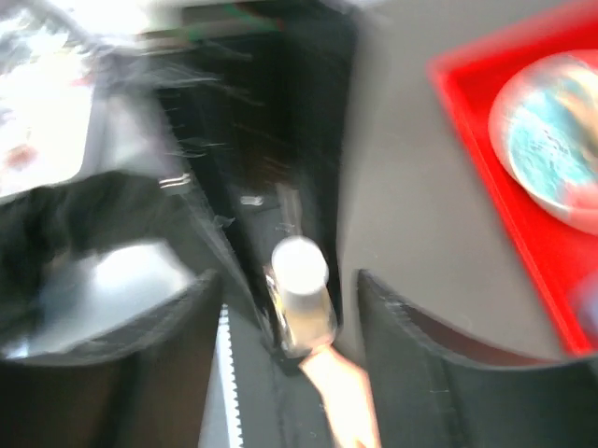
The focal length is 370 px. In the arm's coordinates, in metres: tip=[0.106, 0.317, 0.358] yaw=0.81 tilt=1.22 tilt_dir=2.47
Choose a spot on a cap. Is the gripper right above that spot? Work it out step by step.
Cap: pixel (299, 266)
Spot straight below the gripper: (289, 276)
Gap right in the picture ≈ 0.007 m
Gap up in the picture ≈ 0.001 m
Picture right, in the arm's axes = (cos(yaw), sin(yaw)) = (cos(0.81), sin(0.81)) = (0.689, 0.724)
Picture up, in the arm's axes = (-sin(yaw), cos(yaw)) = (-0.724, 0.689)
Move = gap right * picture right + gap up * picture up = 0.007 * (0.689, 0.724) + 0.001 * (-0.724, 0.689) = (0.004, 0.006) m
New position = tip + move = (0.106, 0.317) + (0.004, 0.006) = (0.110, 0.323) m
Length of the move = sqrt(0.004^2 + 0.006^2) = 0.007 m
Lined up (within 0.02 m)? 0.007 < 0.02, so yes
